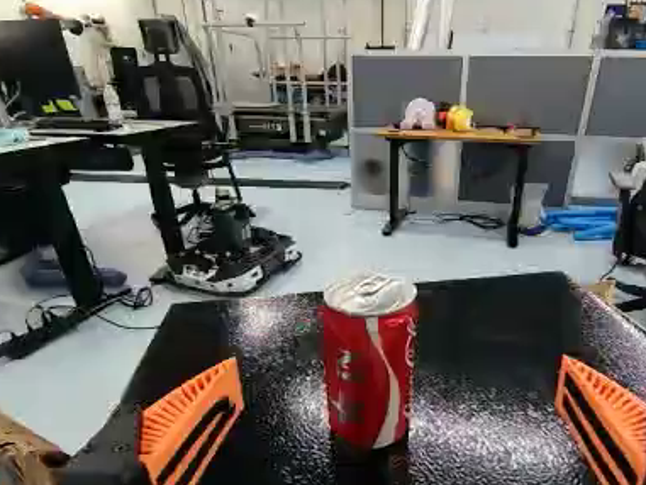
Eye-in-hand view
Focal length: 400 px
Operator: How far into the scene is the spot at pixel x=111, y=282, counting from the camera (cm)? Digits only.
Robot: 227.3
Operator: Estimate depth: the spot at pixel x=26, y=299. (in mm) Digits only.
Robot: 2388
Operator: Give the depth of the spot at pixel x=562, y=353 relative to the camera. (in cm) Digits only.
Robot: 32.5
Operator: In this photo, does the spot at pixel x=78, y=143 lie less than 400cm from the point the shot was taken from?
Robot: Yes
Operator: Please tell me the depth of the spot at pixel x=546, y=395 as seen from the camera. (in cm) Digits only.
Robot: 27.9
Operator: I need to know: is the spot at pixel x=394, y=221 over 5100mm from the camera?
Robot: No
